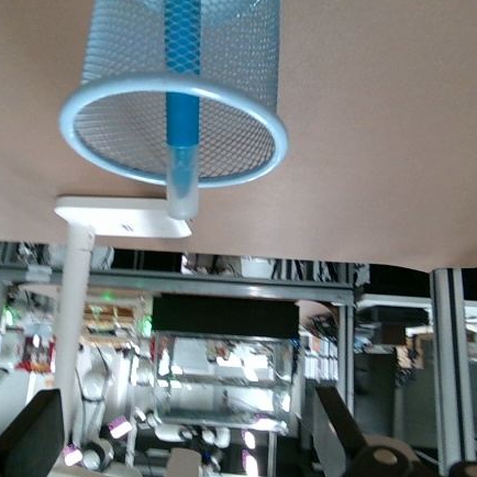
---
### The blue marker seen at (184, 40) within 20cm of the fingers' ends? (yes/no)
yes

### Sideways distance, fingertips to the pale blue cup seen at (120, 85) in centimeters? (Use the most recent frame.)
left: 1.9

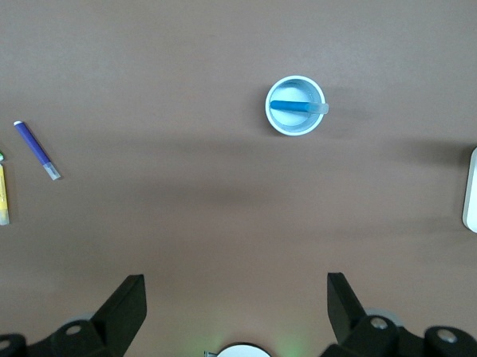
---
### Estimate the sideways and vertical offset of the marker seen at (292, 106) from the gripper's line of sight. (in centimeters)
right: 7.1 and up: 11.8

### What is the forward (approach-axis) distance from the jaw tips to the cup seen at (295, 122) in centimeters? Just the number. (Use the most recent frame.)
40.9

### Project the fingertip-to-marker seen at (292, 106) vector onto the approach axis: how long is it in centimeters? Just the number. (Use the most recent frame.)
35.0

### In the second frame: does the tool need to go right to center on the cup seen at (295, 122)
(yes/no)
yes

